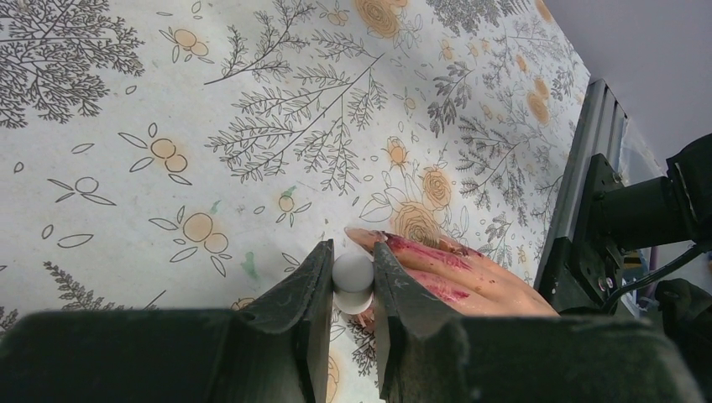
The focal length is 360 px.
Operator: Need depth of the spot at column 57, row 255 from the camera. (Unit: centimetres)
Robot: Maybe 12.1 centimetres.
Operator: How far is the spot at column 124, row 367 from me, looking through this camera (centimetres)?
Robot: Its depth is about 3.1 centimetres.
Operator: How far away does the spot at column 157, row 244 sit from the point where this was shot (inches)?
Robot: It's about 5.5 inches away.
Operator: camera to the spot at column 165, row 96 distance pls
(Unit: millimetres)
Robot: That's 160 millimetres.
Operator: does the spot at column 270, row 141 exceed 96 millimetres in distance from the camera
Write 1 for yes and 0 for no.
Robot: 1
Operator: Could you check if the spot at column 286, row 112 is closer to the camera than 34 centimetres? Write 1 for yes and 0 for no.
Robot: 1
